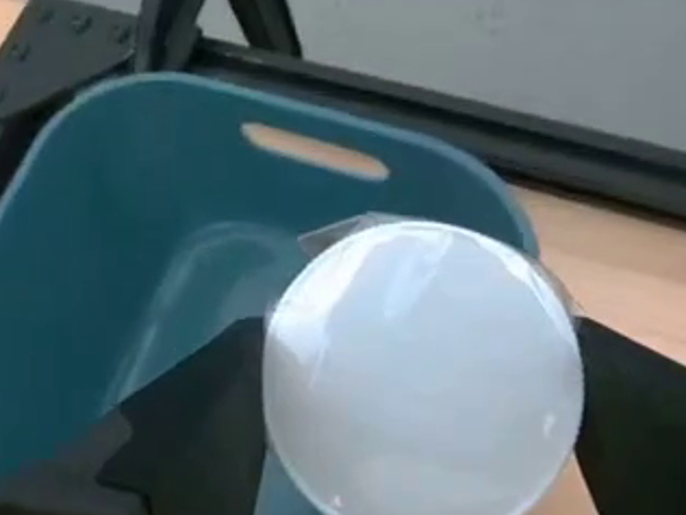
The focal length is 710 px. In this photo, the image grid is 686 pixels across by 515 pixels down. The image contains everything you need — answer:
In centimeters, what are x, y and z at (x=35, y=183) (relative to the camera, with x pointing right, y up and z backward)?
(-8.8, 2.1, -20.2)

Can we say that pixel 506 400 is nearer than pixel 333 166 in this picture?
Yes

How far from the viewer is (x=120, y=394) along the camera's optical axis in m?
0.250

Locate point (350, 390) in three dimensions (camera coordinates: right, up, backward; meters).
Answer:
(0.001, -0.019, -0.104)

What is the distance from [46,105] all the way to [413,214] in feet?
0.567

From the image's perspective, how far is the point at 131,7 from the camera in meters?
1.394

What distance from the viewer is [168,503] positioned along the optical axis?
0.214 ft

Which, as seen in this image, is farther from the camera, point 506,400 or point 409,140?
point 409,140

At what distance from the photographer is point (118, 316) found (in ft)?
0.804

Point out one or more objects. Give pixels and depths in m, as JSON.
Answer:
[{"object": "medicine bottle", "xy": [420, 385], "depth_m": 0.103}, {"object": "white cap", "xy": [289, 431], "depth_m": 0.104}, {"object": "open teal bin", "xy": [92, 270], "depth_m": 0.229}]

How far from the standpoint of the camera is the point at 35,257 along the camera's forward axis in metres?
0.208

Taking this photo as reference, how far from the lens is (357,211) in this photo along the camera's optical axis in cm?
22.0

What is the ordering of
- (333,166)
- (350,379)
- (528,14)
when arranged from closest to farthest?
(350,379) → (333,166) → (528,14)

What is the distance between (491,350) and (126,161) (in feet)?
0.511

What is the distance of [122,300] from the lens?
24.5cm

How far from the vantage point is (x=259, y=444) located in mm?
96

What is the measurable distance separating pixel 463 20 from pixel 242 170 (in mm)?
1123

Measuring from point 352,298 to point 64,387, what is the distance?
0.159m
